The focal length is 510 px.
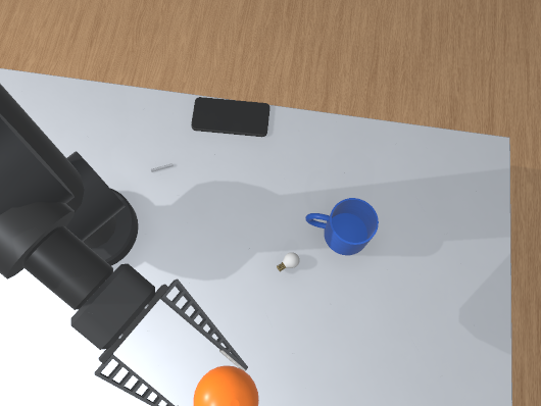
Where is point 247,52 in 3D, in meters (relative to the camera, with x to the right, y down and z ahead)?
(-0.095, -0.624, 2.097)

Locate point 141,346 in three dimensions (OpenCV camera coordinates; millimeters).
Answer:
(-207, 230, 808)

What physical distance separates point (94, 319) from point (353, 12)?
2.022 meters

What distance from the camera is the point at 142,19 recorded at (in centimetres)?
213.7

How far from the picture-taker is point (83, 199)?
69.3cm

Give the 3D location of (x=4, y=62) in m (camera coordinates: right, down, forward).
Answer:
(-1.086, -0.574, 2.055)

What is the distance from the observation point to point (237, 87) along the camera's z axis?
6.702 ft

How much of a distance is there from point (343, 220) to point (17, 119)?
537mm

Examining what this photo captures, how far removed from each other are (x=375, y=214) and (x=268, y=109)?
28.9 centimetres

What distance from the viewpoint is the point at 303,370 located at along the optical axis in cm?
80.2

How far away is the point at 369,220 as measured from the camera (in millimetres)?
849

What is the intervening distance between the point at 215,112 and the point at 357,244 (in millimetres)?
362

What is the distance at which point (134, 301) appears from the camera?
1.512ft

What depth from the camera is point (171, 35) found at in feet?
6.942

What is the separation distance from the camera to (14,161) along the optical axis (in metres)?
0.413

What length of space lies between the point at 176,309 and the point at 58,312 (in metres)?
0.432

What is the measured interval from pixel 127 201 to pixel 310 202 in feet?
1.037

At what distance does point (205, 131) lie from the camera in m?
0.929
